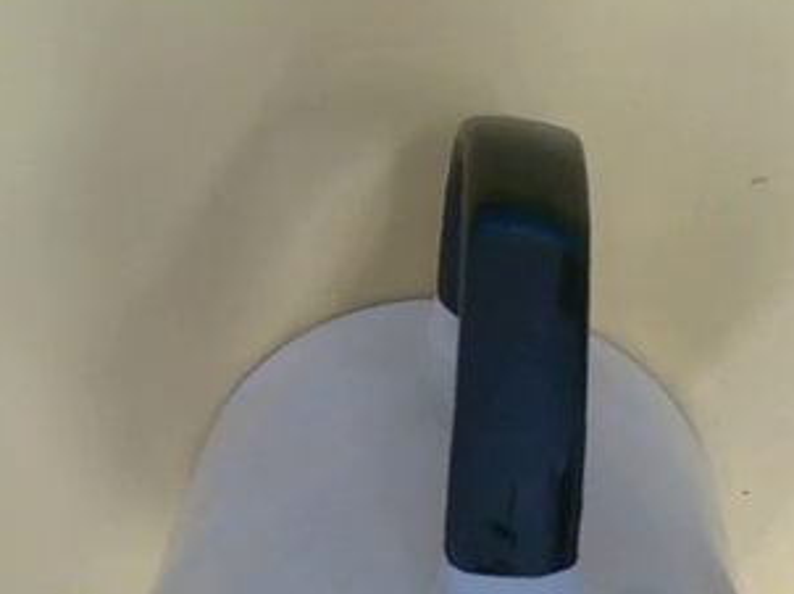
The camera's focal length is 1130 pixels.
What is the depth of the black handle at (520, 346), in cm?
10.5
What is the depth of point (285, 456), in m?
0.144
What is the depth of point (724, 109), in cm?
15.6
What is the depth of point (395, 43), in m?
0.151
